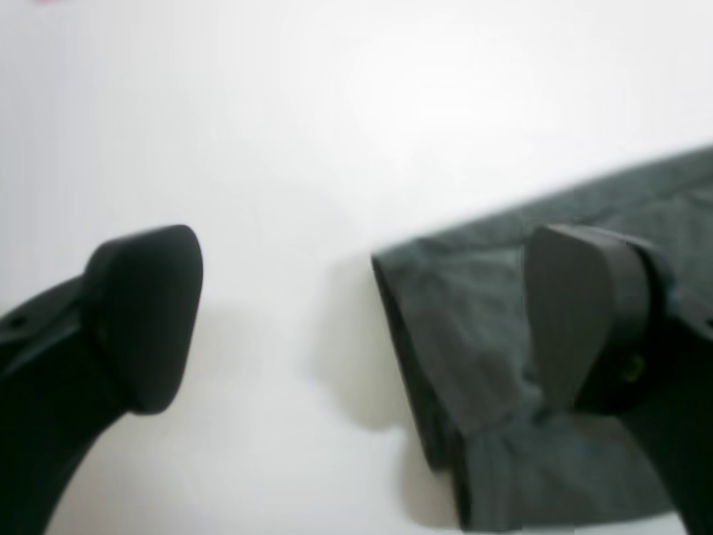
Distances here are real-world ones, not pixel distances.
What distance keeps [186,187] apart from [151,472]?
135mm

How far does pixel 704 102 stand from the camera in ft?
0.66

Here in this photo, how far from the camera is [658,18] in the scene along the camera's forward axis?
206 millimetres

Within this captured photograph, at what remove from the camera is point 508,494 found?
0.585ft

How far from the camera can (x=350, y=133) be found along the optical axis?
0.21 meters

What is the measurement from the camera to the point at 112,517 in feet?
0.66

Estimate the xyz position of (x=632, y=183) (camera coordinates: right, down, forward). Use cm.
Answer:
(12.7, -3.8, 19.8)

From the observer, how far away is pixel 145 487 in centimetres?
20.2

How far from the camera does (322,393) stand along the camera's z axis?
19.9 centimetres

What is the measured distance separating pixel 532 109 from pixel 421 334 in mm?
118

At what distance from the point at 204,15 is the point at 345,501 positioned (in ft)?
0.80

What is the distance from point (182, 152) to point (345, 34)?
0.10 meters

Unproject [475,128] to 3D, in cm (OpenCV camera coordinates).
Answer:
(5.6, -6.5, 20.7)

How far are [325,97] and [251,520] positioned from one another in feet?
0.65

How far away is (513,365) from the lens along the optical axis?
0.18 metres

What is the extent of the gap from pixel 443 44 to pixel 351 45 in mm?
45

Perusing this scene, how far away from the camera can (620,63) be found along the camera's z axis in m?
0.20

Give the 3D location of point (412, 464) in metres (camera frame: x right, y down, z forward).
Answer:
(0.025, 0.087, 0.191)
